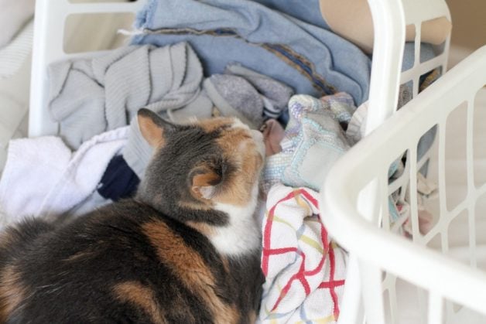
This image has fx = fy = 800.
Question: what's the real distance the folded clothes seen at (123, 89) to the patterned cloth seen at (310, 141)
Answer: Roughly 0.270 m.

